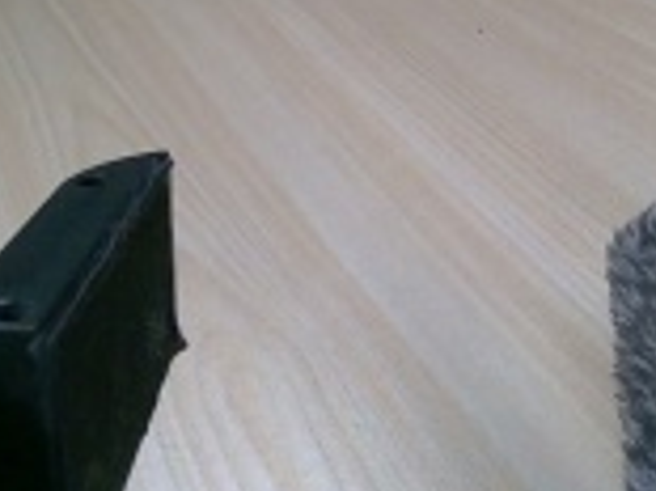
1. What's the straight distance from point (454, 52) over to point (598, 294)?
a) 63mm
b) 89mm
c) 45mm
b
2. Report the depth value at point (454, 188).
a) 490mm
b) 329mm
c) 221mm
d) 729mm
c
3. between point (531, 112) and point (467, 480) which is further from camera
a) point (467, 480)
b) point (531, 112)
b
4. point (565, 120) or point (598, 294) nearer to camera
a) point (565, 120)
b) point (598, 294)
b
